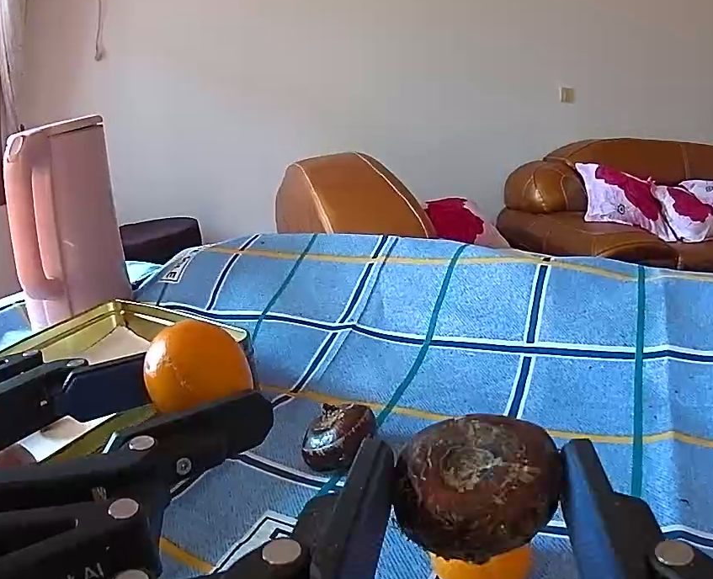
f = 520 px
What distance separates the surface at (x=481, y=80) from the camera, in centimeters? around 255.0 cm
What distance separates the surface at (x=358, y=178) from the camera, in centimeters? around 148.8 cm
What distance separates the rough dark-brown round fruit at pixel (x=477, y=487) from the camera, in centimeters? around 10.0 cm
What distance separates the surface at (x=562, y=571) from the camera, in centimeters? around 18.1 cm
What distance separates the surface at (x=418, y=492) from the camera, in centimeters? around 10.4 cm
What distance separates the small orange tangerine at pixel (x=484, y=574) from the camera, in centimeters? around 16.6 cm
